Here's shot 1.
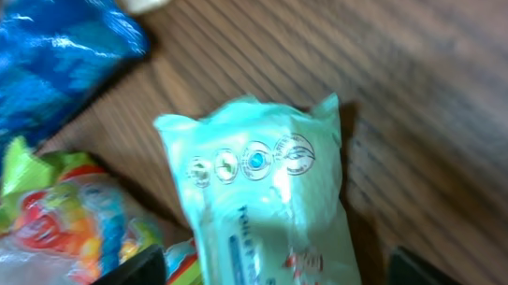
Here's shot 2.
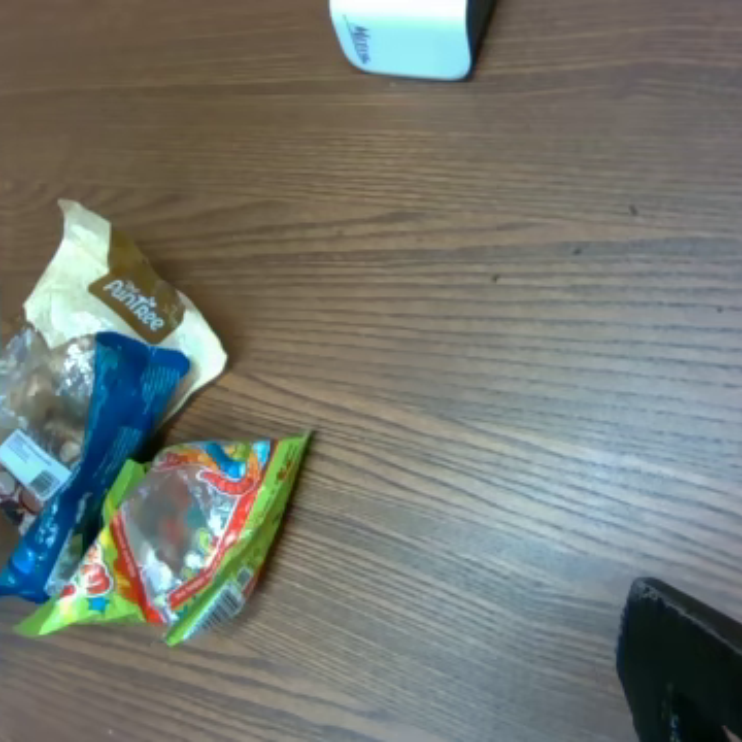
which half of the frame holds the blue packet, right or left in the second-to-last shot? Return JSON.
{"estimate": "left"}

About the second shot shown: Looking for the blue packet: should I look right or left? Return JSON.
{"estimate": "left"}

